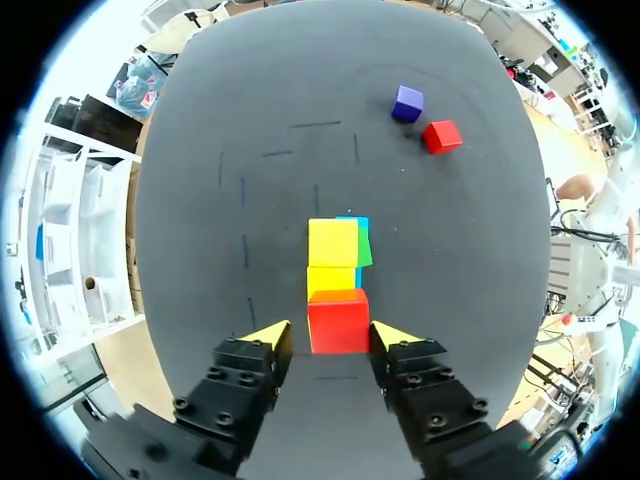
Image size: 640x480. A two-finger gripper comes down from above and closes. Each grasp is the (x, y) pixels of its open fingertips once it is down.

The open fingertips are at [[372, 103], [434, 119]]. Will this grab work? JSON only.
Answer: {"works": true}

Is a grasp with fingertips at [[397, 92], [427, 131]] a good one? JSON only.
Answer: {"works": false, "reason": "blocked"}

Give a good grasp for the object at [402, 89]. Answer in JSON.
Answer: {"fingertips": [[384, 100], [425, 115]]}

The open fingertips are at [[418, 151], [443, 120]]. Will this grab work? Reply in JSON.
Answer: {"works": true}

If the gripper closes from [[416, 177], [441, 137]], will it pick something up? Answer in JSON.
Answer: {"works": false, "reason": "finger_hits_object"}

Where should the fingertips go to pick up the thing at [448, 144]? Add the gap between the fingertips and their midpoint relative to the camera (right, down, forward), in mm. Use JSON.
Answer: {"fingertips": [[427, 119], [448, 166]], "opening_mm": 65, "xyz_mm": [128, -121, 203]}

